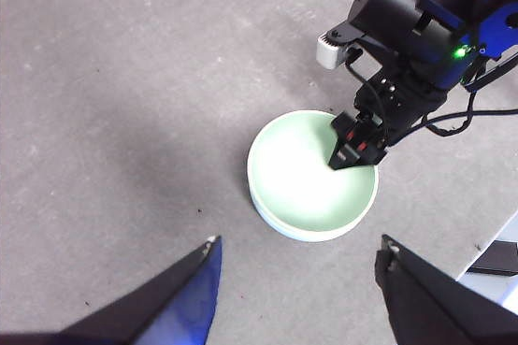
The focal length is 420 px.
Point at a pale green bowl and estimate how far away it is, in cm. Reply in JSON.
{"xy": [313, 202], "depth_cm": 46.4}
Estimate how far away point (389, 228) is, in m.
0.506
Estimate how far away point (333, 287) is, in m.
0.471
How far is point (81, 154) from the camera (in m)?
0.511
